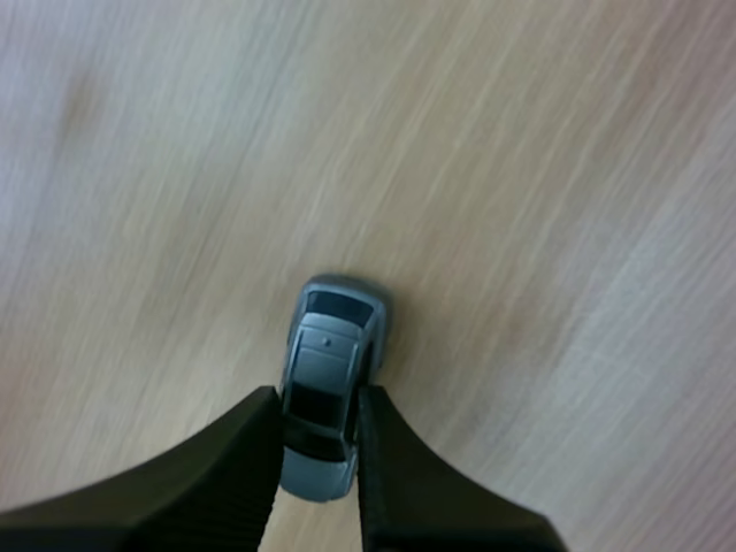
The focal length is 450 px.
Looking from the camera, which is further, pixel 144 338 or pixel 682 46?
pixel 144 338

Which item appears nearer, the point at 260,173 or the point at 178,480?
the point at 178,480

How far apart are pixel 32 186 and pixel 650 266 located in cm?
18.4

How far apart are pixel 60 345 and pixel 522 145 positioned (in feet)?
0.53

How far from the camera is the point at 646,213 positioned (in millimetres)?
116

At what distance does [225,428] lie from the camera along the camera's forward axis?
0.09m

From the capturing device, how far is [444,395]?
0.442ft

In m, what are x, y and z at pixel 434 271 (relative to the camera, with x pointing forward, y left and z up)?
(0.127, -0.018, 0.002)

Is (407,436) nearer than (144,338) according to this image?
Yes

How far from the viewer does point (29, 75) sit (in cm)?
13.1

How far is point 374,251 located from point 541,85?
61 millimetres

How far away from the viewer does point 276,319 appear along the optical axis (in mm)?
137

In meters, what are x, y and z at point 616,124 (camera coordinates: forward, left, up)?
(0.112, -0.062, 0.039)

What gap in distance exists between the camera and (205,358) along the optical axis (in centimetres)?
14.4

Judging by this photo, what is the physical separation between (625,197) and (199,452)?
0.12 metres

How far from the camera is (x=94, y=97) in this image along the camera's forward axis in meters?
0.13

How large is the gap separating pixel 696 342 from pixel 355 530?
0.12 m

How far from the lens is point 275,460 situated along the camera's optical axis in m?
0.11

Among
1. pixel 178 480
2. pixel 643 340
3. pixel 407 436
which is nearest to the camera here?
pixel 178 480

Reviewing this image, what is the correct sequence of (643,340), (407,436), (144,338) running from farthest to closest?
1. (144,338)
2. (643,340)
3. (407,436)

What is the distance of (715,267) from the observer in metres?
0.12

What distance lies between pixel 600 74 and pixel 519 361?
0.257ft

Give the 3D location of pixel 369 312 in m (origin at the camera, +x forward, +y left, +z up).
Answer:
(0.116, 0.000, -0.008)
